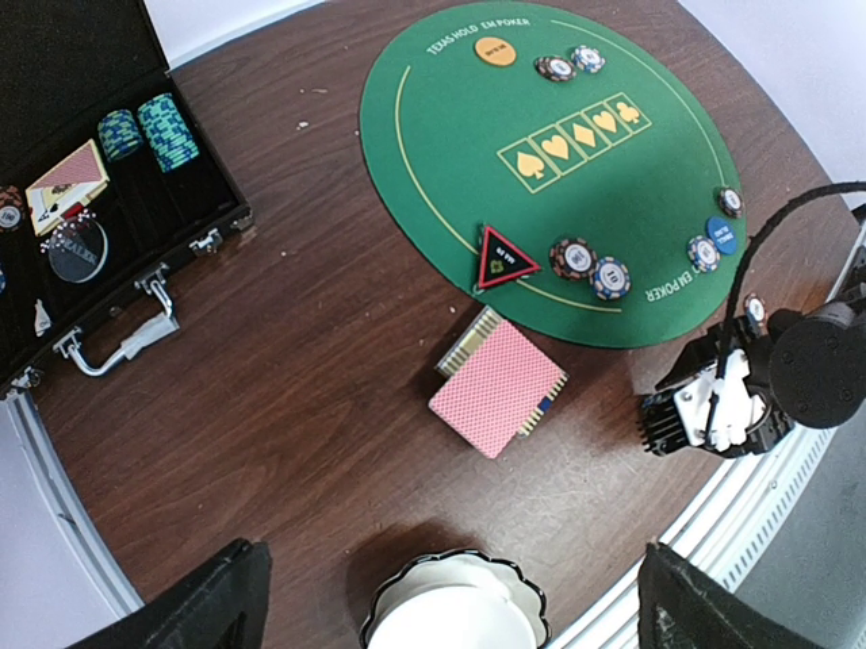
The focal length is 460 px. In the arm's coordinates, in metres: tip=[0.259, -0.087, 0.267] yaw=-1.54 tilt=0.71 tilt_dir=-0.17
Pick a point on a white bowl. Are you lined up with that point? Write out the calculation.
White bowl: at (453, 626)
Going straight down, the gripper lands at: (394, 491)
Error right in the image ≈ 0.035 m
Error up in the image ≈ -0.087 m
Image right, in the arm's axes = (cos(yaw), sin(yaw)) = (cos(-1.54), sin(-1.54)) = (0.031, -1.000)
Image up, in the arm's axes = (-sin(yaw), cos(yaw)) = (1.000, 0.031)
Move = error right × image right + error up × image up = 0.035 × (0.031, -1.000) + (-0.087) × (1.000, 0.031) = (-0.086, -0.038) m
Goal = tip + move = (0.259, -0.087) + (-0.086, -0.038) = (0.173, -0.125) m
Distance to move = √((-0.086)² + (-0.038)²) = 0.094 m
Lined up (within 0.02 m)? 0.094 ≥ 0.02, so no
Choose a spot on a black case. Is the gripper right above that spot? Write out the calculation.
Black case: at (150, 230)
Going straight down, the gripper lands at: (394, 491)
Error right in the image ≈ -0.226 m
Error up in the image ≈ 0.205 m
Image right, in the arm's axes = (cos(yaw), sin(yaw)) = (cos(-1.54), sin(-1.54)) = (0.031, -1.000)
Image up, in the arm's axes = (-sin(yaw), cos(yaw)) = (1.000, 0.031)
Move = error right × image right + error up × image up = -0.226 × (0.031, -1.000) + 0.205 × (1.000, 0.031) = (0.198, 0.232) m
Goal = tip + move = (0.259, -0.087) + (0.198, 0.232) = (0.457, 0.145) m
Distance to move = √(0.198² + 0.232²) = 0.305 m
Lined up (within 0.02 m)? 0.305 ≥ 0.02, so no
